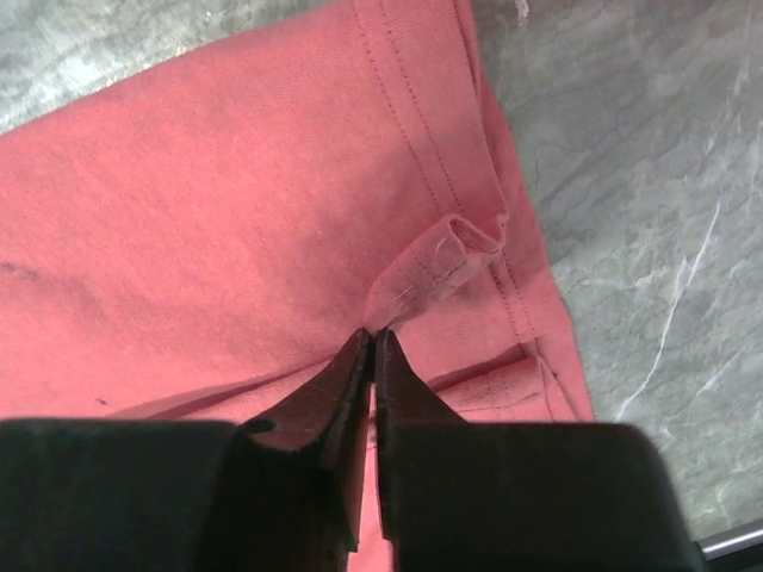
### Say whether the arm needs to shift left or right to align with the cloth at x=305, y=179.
Left

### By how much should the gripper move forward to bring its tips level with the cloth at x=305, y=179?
0.036 metres

